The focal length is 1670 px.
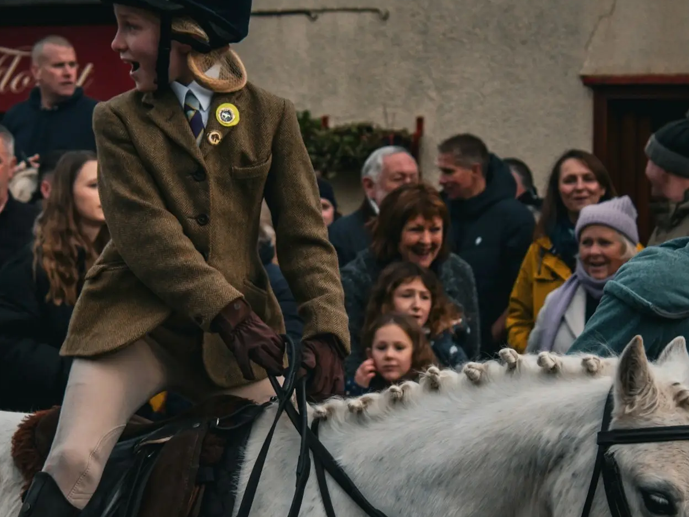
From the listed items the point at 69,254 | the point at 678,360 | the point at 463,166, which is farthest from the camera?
the point at 463,166

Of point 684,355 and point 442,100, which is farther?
point 442,100

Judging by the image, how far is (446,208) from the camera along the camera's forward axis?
863 cm

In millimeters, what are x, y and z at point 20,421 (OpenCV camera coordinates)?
(-1005, 505, 5140)

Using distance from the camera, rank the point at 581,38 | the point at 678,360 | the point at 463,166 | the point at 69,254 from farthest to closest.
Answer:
the point at 581,38 → the point at 463,166 → the point at 69,254 → the point at 678,360

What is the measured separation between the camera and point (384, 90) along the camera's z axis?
13.8 meters

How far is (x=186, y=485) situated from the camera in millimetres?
4362

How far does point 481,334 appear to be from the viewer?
926 centimetres

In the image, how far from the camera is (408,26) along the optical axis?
13.7 m

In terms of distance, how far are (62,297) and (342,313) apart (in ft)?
11.0

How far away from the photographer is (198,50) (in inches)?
180

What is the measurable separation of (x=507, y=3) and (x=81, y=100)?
4.08 m

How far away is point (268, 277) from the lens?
197 inches

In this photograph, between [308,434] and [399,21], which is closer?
[308,434]

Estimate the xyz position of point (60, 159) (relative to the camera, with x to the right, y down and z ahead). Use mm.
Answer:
(-1368, -474, 8014)

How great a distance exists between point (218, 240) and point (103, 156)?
40 centimetres

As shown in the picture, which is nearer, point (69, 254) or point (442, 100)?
point (69, 254)

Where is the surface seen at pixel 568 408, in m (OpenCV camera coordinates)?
(0.54, 0.36, 4.06)

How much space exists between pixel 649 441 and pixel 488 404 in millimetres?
565

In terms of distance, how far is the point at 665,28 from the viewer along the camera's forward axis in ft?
42.4

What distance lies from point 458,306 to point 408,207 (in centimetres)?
61

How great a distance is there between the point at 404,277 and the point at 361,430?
361 centimetres

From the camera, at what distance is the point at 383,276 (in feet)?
26.5
